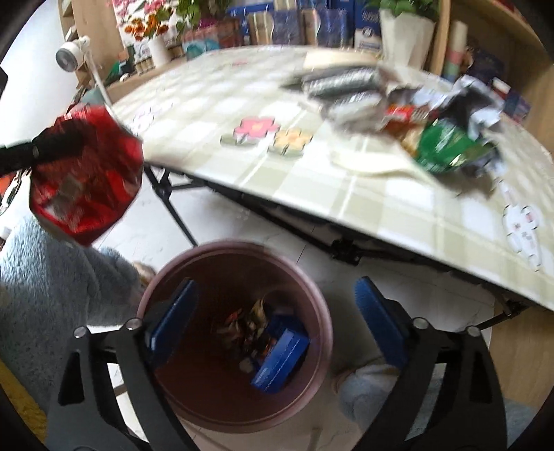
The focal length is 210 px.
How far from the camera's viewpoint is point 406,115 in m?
0.129

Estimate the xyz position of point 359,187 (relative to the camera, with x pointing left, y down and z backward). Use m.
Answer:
(-0.053, -0.024, -0.129)

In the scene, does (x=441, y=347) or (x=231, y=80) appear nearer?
(x=441, y=347)

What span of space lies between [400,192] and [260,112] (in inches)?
6.09

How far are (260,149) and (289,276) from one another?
0.179m

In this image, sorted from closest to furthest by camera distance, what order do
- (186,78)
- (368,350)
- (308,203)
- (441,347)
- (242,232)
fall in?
(441,347), (308,203), (186,78), (368,350), (242,232)

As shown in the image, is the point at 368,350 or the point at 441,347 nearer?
the point at 441,347

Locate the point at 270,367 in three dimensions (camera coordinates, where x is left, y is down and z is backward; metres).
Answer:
(0.010, 0.223, -0.284)

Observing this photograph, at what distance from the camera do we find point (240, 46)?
0.660m

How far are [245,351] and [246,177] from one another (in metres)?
0.386

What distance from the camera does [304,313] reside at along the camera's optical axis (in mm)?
303

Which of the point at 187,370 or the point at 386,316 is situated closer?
the point at 386,316

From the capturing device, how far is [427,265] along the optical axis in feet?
0.334

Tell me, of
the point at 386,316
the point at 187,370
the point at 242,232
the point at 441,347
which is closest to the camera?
the point at 441,347

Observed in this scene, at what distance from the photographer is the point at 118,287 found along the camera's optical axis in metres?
0.364

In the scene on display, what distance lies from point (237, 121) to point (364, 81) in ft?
0.405

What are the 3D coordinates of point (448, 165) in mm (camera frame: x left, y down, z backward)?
(-117, -41, -107)

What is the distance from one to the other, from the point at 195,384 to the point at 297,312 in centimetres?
21.1

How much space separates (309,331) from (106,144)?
33.2 centimetres

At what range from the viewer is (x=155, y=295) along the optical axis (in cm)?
26.0

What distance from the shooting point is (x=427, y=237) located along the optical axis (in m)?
0.104

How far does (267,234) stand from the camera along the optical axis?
0.699 metres

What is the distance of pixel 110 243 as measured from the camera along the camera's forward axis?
2.392 feet
